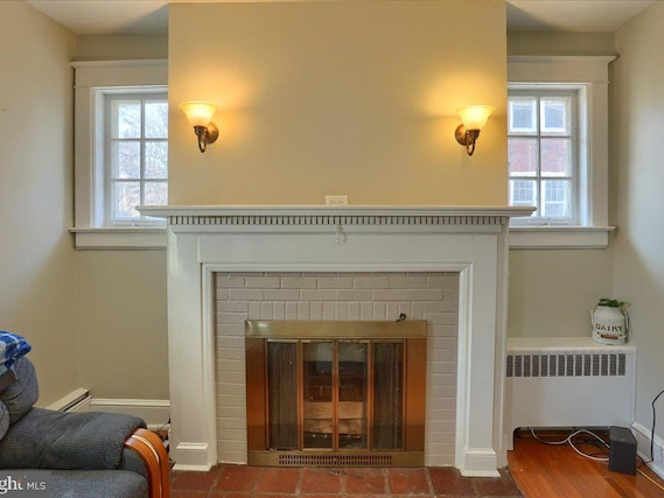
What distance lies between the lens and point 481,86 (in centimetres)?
190

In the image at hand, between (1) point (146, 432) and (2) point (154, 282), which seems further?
(2) point (154, 282)

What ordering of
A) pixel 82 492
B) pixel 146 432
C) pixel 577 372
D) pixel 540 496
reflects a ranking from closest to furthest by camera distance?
pixel 82 492
pixel 146 432
pixel 540 496
pixel 577 372

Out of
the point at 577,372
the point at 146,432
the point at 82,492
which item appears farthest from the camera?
the point at 577,372

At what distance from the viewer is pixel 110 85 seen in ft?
7.40

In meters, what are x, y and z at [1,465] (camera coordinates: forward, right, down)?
(1.32, -1.11, 0.73)

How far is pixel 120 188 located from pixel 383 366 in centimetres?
188

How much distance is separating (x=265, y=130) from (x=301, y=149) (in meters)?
0.21

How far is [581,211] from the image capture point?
7.32 feet

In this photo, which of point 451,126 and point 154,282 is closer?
point 451,126

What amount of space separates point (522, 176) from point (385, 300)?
1.18 meters

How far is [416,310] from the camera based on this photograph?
73.7 inches

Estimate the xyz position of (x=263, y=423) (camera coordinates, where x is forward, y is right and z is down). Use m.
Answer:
(1.93, -0.34, 0.88)

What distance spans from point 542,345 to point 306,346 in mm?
1296

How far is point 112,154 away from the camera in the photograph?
237 centimetres

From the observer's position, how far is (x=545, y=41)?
218cm

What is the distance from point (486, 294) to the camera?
71.7 inches

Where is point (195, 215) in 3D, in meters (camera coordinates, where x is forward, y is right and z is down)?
(1.80, -0.63, -0.16)

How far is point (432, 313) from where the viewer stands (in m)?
1.87

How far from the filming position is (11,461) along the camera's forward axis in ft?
4.35

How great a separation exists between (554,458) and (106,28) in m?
3.42

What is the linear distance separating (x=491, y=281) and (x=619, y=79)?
1.45 metres

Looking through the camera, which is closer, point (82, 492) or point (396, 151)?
point (82, 492)
